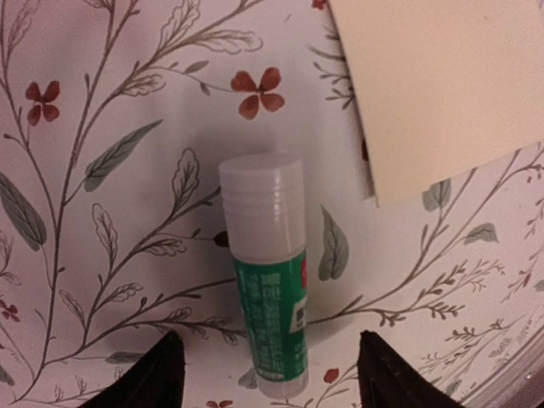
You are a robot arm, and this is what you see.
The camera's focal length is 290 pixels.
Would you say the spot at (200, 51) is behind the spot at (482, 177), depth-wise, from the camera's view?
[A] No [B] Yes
[A] No

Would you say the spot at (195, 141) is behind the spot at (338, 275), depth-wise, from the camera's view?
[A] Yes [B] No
[B] No

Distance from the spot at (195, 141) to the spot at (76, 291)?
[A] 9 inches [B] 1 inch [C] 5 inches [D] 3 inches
[D] 3 inches

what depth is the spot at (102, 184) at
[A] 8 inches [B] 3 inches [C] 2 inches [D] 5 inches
[B] 3 inches

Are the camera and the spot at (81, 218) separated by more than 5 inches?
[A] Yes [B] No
[B] No

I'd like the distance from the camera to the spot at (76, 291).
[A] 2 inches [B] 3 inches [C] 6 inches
[B] 3 inches

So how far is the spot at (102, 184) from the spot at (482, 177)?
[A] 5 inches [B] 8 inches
[A] 5 inches

